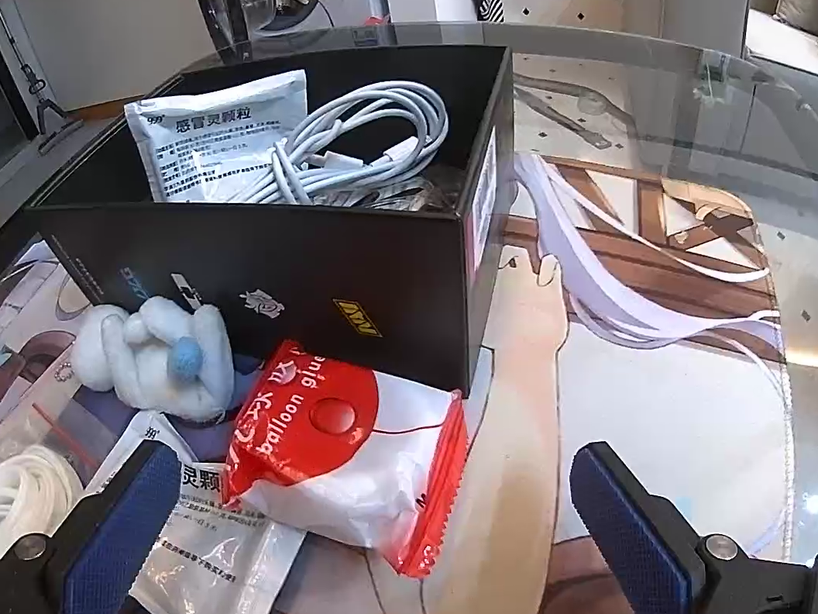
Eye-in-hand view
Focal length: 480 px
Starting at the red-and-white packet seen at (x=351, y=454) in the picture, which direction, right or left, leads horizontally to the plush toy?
left
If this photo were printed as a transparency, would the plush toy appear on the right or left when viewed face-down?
right
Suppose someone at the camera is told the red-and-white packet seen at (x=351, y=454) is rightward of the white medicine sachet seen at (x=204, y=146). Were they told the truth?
yes
